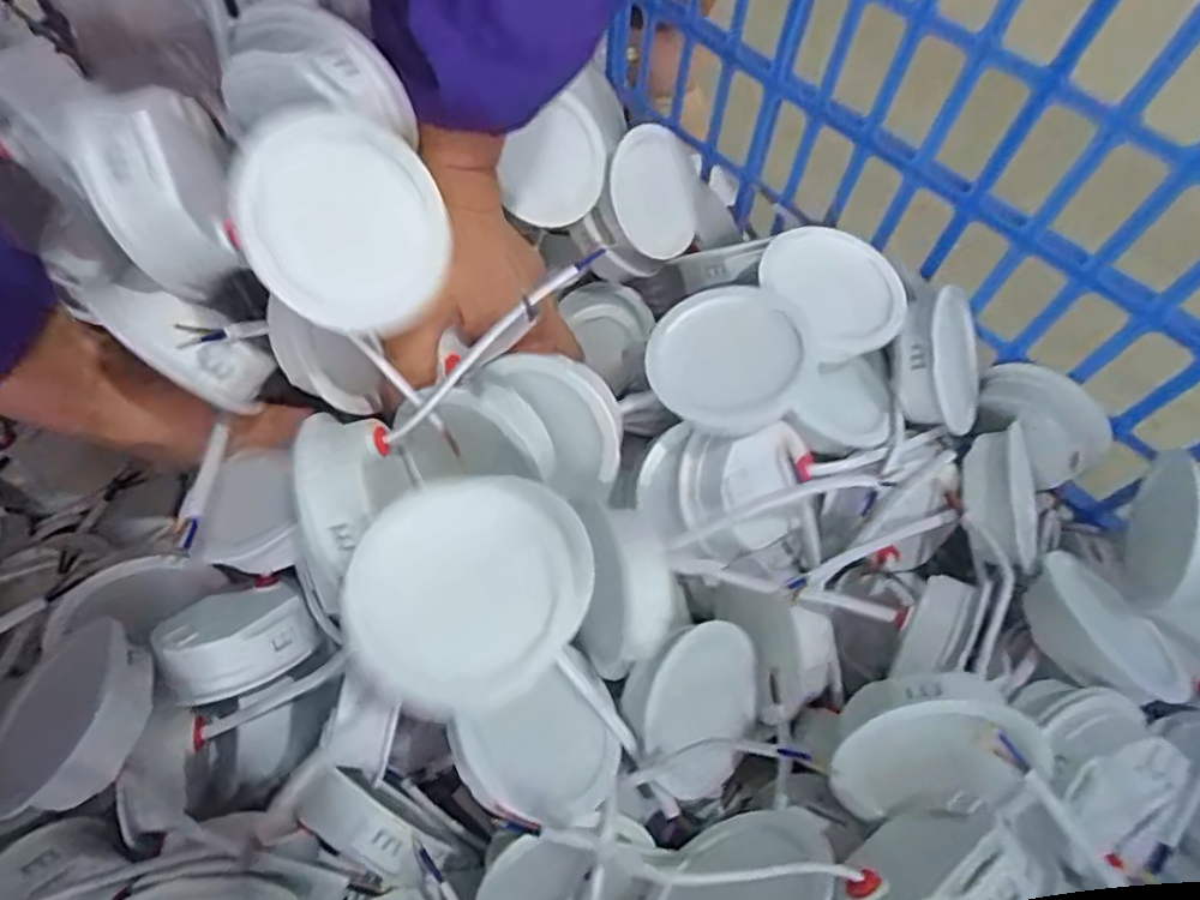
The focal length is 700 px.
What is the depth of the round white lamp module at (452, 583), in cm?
23.5
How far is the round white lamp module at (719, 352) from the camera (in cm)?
31.3
